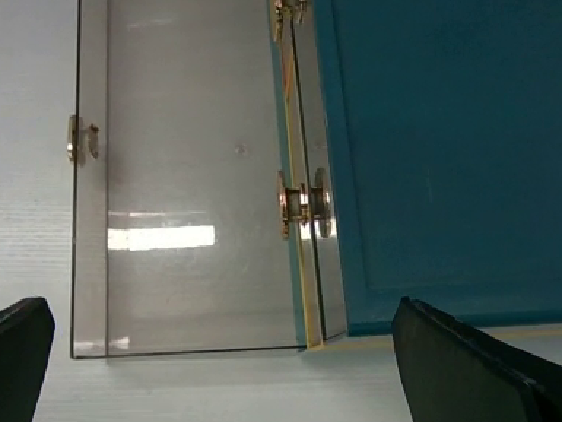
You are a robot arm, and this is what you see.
| depth order the teal chest located at (488, 73) vs the surface at (170, 357) - farther | The surface at (170, 357) |
| depth order the surface at (511, 35) vs the surface at (170, 219) - farther | The surface at (170, 219) |
| depth order the surface at (225, 13) vs the surface at (406, 167) - farther | The surface at (225, 13) |
